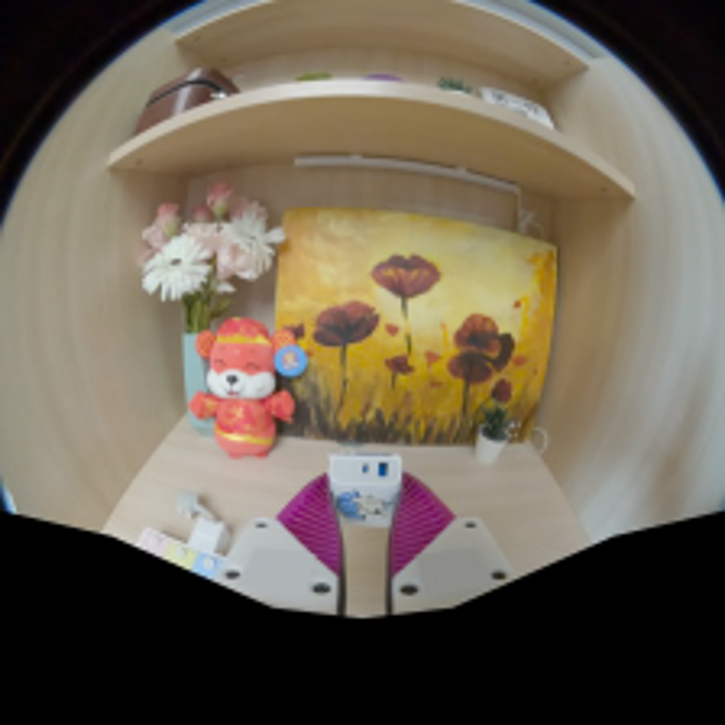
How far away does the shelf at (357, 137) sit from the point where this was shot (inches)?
From the viewpoint of this photo, the shelf at (357, 137) is 12.9 inches away.
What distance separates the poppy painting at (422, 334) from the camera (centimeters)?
In this image, the depth of the poppy painting at (422, 334) is roughly 49.9 centimeters.
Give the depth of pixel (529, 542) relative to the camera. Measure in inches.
Seen from the camera, pixel (529, 542) lies at a depth of 12.3 inches.
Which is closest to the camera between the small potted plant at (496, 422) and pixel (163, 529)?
The small potted plant at (496, 422) and pixel (163, 529) differ in depth, and the closer of them is pixel (163, 529).
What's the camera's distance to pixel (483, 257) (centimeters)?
The depth of pixel (483, 257) is 46.3 centimeters.
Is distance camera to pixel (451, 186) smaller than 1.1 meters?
yes
